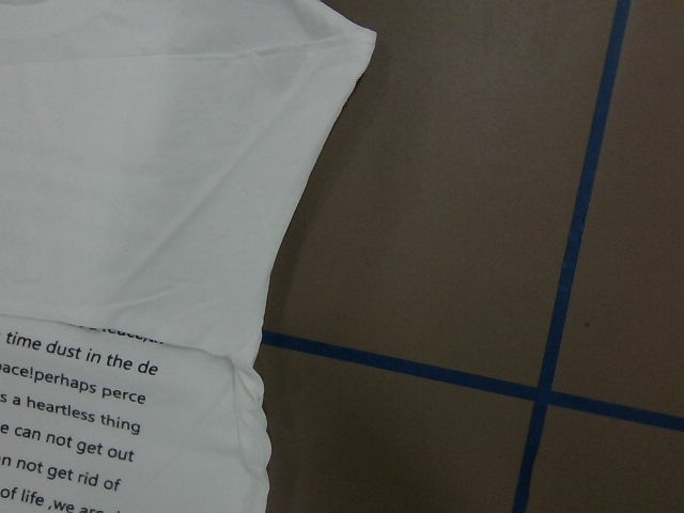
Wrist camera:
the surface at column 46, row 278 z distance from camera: 35.3 centimetres
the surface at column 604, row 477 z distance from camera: 35.3 centimetres
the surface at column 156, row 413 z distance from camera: 34.8 centimetres
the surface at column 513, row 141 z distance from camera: 36.0 centimetres
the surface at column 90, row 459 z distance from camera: 34.9 centimetres
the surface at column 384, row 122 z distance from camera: 36.1 centimetres
